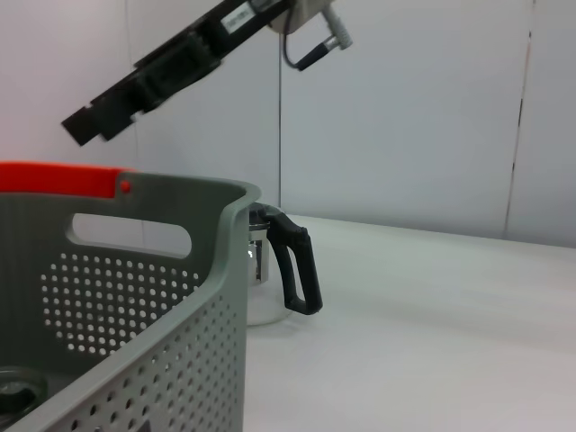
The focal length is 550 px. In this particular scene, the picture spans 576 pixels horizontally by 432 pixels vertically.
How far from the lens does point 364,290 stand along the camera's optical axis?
674mm

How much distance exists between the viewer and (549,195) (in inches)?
33.38

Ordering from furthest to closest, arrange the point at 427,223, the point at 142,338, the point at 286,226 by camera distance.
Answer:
the point at 427,223, the point at 286,226, the point at 142,338

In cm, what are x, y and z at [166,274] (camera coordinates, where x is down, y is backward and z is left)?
(4.1, -41.6, 8.7)

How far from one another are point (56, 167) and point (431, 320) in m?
0.405

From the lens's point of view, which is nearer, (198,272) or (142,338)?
(142,338)

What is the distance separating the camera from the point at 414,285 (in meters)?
0.690

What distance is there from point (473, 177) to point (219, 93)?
17.21 inches

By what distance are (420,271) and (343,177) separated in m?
0.268

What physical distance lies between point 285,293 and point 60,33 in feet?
1.084

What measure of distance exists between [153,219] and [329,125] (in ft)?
1.882

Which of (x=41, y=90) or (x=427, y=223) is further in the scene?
(x=427, y=223)

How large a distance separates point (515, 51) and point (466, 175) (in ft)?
0.640

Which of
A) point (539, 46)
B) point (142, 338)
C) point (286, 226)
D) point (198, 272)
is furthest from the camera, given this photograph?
point (539, 46)

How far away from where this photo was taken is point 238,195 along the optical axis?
1.206 feet

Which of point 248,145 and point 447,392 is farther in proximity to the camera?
point 248,145

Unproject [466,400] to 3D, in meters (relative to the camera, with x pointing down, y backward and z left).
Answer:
(0.150, -0.459, -0.153)

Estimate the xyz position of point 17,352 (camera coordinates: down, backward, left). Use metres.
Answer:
(0.111, -0.463, 0.221)

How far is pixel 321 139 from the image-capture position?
0.943m

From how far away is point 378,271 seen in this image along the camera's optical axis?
0.736 meters

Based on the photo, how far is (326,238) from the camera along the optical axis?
2.859ft

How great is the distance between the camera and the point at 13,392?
40.8cm

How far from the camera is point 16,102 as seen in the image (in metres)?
0.480
